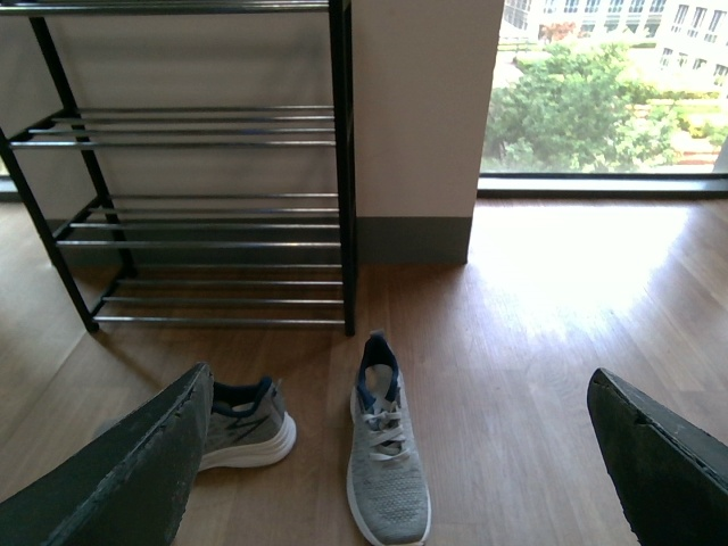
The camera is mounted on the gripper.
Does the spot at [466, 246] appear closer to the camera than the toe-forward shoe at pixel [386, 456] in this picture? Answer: No.
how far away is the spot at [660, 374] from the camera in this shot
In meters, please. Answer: 0.770
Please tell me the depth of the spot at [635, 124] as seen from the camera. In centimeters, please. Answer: 131.4
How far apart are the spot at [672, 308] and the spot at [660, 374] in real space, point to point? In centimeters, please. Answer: 22.2
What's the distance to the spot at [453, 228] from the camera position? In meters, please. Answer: 0.972
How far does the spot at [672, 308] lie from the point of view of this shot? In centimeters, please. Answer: 92.2
